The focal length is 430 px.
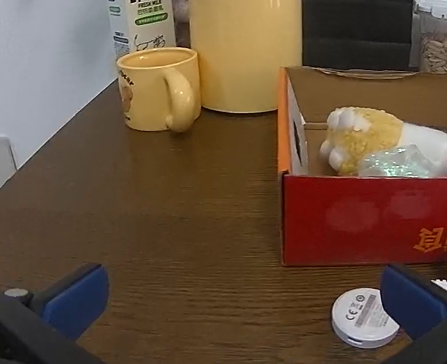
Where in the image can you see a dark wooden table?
(157, 214)

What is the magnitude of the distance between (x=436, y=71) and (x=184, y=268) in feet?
1.632

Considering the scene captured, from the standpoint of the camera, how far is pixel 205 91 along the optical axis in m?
0.524

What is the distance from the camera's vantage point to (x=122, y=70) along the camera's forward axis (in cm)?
46.8

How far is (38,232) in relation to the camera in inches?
13.20

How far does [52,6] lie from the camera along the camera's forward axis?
29.49 inches

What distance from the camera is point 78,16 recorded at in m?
0.751

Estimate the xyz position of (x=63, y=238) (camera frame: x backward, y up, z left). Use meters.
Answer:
(-0.327, -0.046, 0.128)

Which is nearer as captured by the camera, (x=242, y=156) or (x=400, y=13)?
(x=242, y=156)

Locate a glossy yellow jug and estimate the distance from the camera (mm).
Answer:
(246, 7), 452 mm

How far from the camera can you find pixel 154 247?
0.312 m

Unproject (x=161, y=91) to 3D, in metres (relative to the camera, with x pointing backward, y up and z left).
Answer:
(-0.460, 0.098, 0.068)

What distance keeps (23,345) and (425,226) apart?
9.52 inches

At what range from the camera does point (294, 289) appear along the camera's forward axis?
0.867ft

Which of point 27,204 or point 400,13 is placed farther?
point 400,13

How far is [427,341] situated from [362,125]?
0.258 meters

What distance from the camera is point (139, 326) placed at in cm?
24.6

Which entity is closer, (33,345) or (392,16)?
(33,345)

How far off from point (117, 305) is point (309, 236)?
13.0 centimetres
